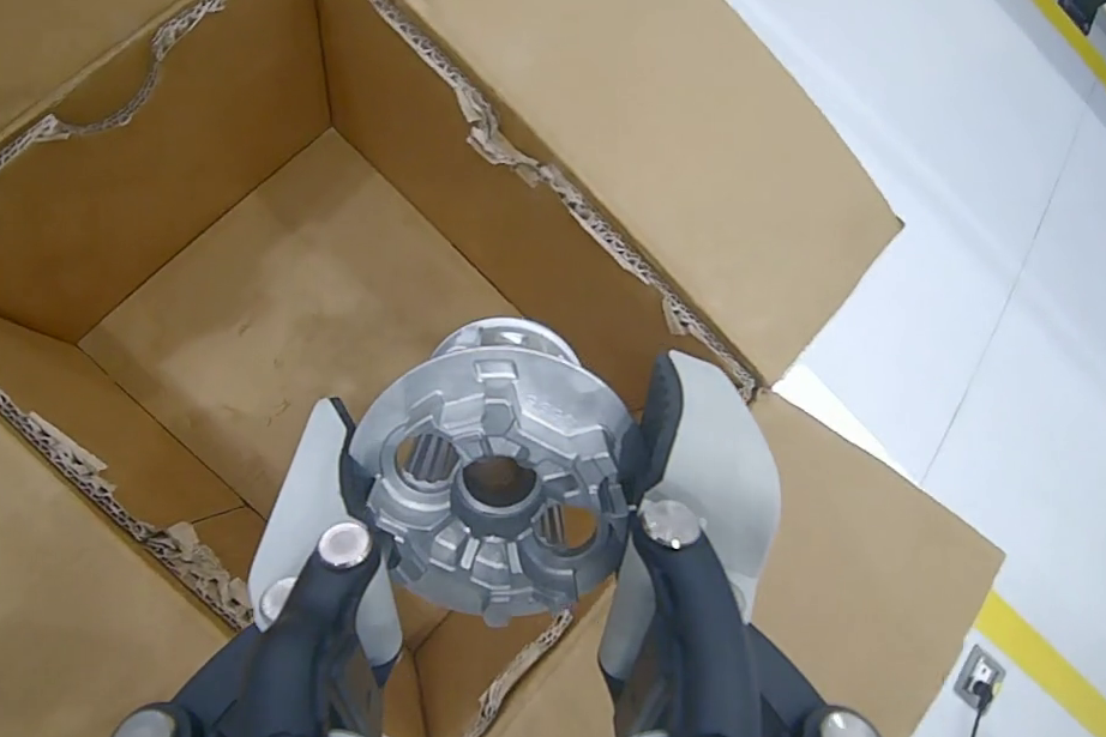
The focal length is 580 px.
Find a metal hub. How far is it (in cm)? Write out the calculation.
Pixel: (496, 451)
Endpoints: (409, 371), (591, 590)
Apparent span = sqrt((591 - 409)**2 + (590 - 371)**2) = 285 px
True span ~ 5.5 cm
Depth = focal length * true span / apparent span = 580 * 5.5 / 285 = 11.2 cm
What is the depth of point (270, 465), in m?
0.37
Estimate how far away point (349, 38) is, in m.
0.30
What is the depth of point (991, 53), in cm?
142.1
